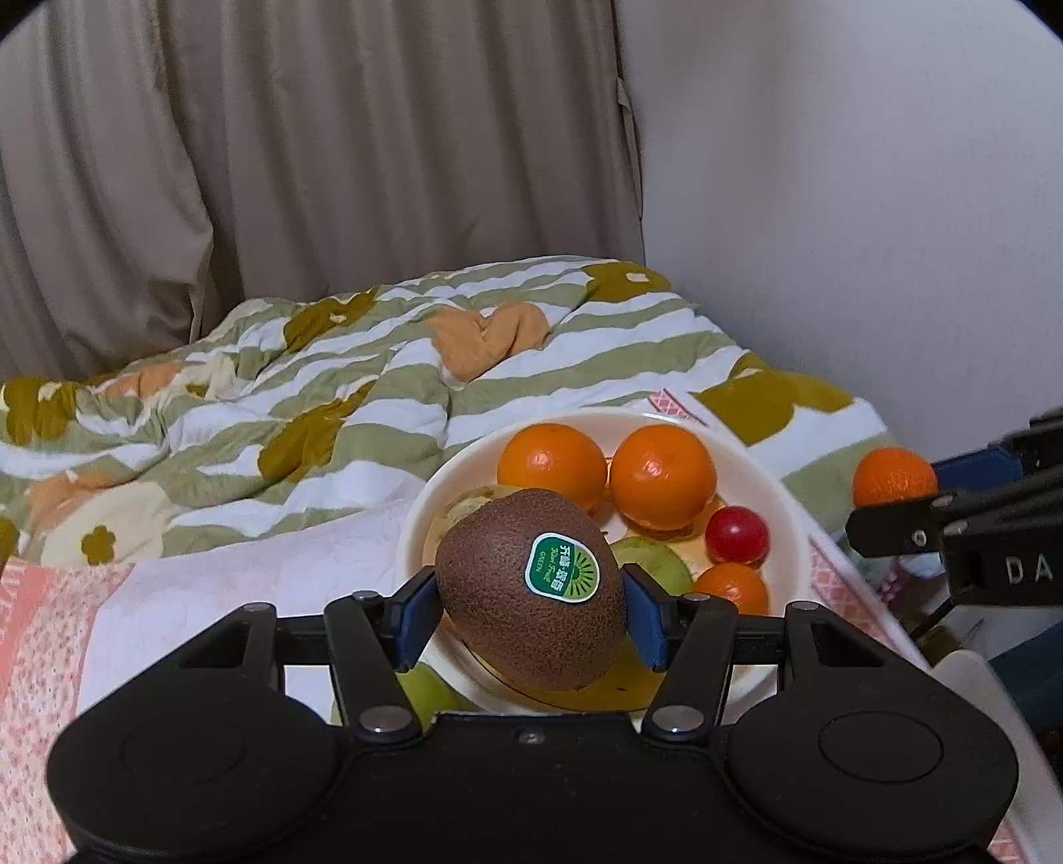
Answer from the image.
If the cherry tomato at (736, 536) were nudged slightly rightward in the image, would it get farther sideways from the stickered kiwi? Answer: Yes
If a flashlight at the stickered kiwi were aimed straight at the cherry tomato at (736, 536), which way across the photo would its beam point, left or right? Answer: Right
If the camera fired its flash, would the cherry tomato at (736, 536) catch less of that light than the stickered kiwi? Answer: Yes
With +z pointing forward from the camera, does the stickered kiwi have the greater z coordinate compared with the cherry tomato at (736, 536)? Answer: No
